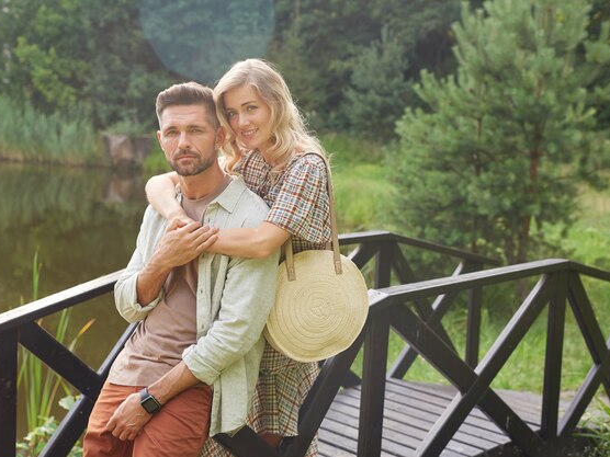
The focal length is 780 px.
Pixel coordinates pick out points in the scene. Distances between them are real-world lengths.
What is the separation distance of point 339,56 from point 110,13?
803cm

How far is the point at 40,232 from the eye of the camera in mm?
12045

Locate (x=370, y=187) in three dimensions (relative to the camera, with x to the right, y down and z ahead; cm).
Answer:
(120, -74, 1432)

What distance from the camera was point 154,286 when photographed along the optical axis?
1982 millimetres

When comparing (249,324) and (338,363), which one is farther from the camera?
(338,363)

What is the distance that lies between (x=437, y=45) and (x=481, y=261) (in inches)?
896

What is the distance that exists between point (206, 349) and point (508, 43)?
19.1ft

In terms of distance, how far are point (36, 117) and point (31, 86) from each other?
496 centimetres

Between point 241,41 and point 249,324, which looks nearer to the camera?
point 249,324

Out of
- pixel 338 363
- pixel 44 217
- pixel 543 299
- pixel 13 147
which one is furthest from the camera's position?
pixel 13 147

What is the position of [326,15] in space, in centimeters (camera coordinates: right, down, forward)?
(72, -714, 2615)

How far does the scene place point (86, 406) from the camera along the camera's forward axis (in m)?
2.59

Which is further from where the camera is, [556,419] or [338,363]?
[556,419]

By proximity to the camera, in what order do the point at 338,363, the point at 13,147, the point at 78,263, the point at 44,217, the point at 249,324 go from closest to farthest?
the point at 249,324 → the point at 338,363 → the point at 78,263 → the point at 44,217 → the point at 13,147

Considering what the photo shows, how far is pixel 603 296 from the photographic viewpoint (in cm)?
733

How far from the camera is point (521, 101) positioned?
676 centimetres

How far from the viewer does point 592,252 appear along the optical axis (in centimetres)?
1041

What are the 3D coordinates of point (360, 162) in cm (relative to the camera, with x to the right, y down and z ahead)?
(148, -176, 2091)

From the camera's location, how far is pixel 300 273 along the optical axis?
204 centimetres

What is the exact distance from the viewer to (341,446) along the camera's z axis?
9.89 ft

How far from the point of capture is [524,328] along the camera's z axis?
9.87 feet

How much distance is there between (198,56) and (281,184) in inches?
1077

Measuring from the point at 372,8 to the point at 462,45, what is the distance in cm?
1907
